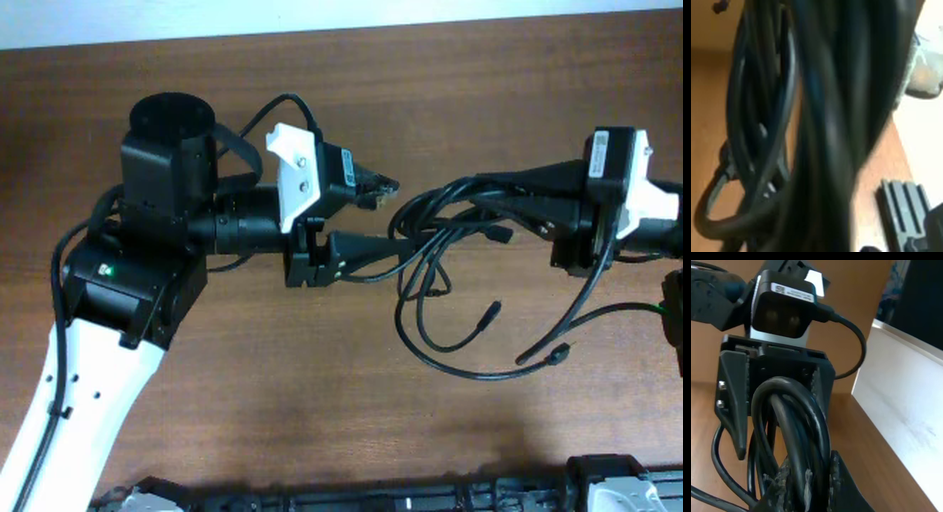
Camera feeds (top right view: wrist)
Input: Camera-to-surface at [935, 37] range?
[A] 343.3 centimetres [B] 242.6 centimetres [C] 171.5 centimetres [D] 121.2 centimetres
Output: B
Input: Tell me: the surface at [886, 236] or the surface at [800, 204], which is nearer the camera?
[A] the surface at [886, 236] [B] the surface at [800, 204]
Output: B
Input: Estimate depth: the surface at [748, 124].
[A] 52.4 centimetres [B] 110.6 centimetres [C] 11.8 centimetres [D] 24.9 centimetres
Output: C
